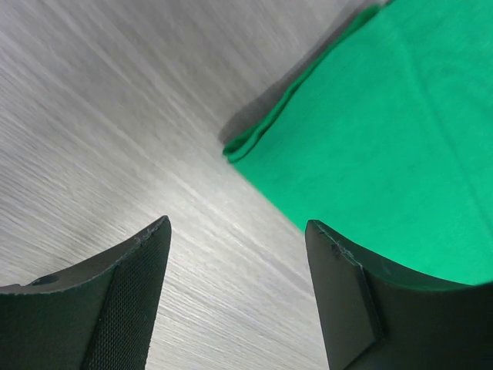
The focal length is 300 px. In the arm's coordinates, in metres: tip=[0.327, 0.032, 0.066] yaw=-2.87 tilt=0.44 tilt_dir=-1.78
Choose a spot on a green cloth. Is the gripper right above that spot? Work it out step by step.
Green cloth: at (373, 148)
Where the gripper would land: (223, 175)
Error right in the image: about 0.104 m
Error up in the image: about 0.012 m
Image right, in the arm's axes = (cos(yaw), sin(yaw)) = (cos(-2.87), sin(-2.87)) = (-0.963, -0.268)
Image up, in the arm's axes = (-sin(yaw), cos(yaw)) = (0.268, -0.963)
Move = error right * image right + error up * image up = 0.104 * (-0.963, -0.268) + 0.012 * (0.268, -0.963) = (-0.097, -0.039) m
New position = tip + move = (0.327, 0.032) + (-0.097, -0.039) = (0.230, -0.007) m
Length of the move = sqrt((-0.097)^2 + (-0.039)^2) = 0.105 m
Lined up (within 0.02 m)? 0.105 >= 0.02, so no
